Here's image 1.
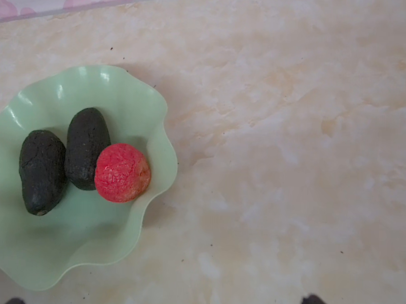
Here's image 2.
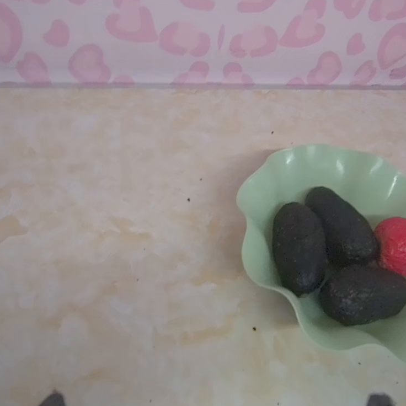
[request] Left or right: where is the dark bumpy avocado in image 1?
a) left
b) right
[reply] a
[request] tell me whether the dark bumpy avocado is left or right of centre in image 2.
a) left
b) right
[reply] b
